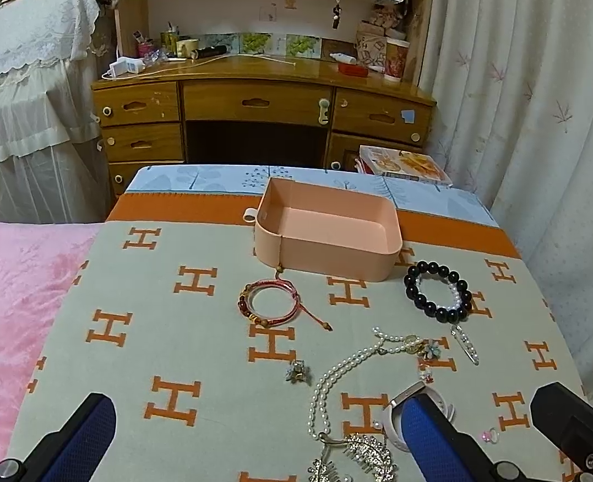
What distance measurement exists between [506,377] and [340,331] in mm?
207

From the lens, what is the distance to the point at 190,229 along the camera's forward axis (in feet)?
1.458

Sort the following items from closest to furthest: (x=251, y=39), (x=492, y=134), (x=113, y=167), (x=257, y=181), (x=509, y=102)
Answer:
(x=257, y=181)
(x=509, y=102)
(x=492, y=134)
(x=113, y=167)
(x=251, y=39)

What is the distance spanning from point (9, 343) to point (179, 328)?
0.372 m

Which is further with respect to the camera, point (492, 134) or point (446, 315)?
point (492, 134)

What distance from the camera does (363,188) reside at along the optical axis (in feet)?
1.912

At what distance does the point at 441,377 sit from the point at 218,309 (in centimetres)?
24.6

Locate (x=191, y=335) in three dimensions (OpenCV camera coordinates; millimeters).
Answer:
(-104, 92, 316)

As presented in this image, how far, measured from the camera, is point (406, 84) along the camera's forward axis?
1166mm

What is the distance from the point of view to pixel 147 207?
0.481 meters

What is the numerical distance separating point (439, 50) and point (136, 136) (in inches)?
44.84

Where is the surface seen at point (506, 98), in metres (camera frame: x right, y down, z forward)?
(0.526, -0.377, 0.674)

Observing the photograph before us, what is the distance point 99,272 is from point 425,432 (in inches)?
15.79

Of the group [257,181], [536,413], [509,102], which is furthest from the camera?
[509,102]

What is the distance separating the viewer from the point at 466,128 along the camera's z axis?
0.917 meters

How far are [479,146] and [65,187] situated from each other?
4.694 ft

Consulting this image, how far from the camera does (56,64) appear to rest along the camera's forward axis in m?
0.905

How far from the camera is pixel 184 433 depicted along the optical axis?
0.777 ft

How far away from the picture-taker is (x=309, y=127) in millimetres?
1197

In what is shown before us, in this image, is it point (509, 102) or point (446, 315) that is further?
point (509, 102)

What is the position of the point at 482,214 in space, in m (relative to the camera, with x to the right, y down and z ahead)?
(0.359, -0.065, 0.585)

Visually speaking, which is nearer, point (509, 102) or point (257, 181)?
point (257, 181)

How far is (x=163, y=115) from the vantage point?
106.2cm
